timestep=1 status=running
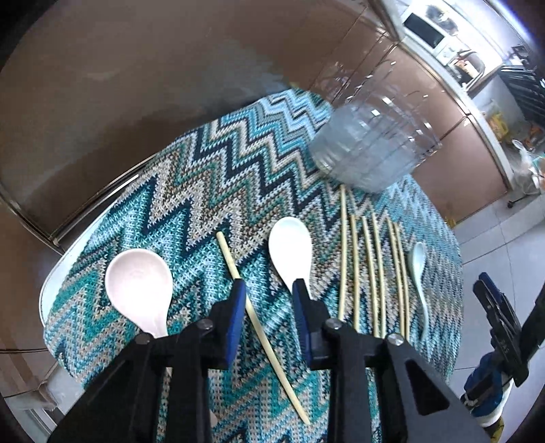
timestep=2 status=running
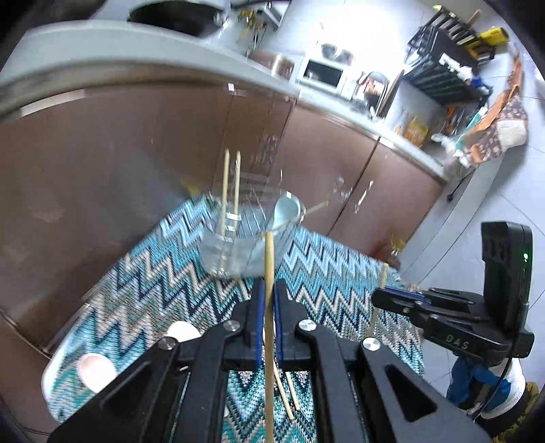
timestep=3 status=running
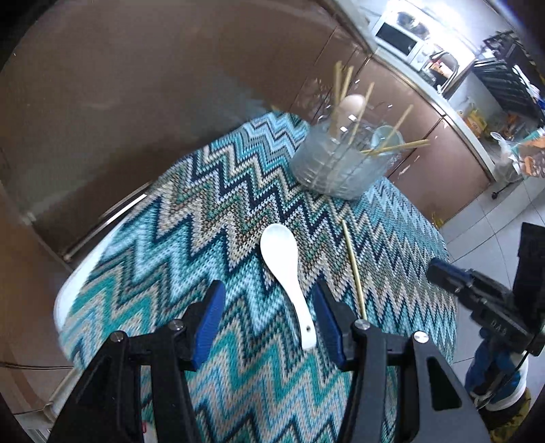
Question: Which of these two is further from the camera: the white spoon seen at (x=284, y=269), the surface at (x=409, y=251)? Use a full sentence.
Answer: Of the two, the white spoon seen at (x=284, y=269) and the surface at (x=409, y=251), the farther is the surface at (x=409, y=251).

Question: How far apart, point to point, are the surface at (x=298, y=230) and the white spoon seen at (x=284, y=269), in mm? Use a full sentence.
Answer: The distance from the surface at (x=298, y=230) to the white spoon seen at (x=284, y=269) is 64 millimeters.

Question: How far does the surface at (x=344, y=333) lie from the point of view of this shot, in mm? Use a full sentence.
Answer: Measured from the camera, the surface at (x=344, y=333) is 75 millimeters away.

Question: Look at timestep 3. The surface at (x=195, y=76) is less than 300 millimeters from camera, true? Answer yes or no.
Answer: yes

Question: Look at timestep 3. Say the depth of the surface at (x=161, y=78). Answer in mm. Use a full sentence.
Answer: The camera is separated from the surface at (x=161, y=78) by 145 millimeters.

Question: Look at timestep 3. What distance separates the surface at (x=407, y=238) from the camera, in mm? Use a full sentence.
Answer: Measured from the camera, the surface at (x=407, y=238) is 363 millimeters away.

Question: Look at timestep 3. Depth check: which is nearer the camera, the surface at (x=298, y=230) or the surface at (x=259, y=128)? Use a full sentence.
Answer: Of the surface at (x=298, y=230) and the surface at (x=259, y=128), the lower depth value goes to the surface at (x=298, y=230).

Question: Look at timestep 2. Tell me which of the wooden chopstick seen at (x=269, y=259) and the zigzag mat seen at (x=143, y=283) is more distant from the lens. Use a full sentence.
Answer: From the camera's viewpoint, the farther of the wooden chopstick seen at (x=269, y=259) and the zigzag mat seen at (x=143, y=283) is the zigzag mat.

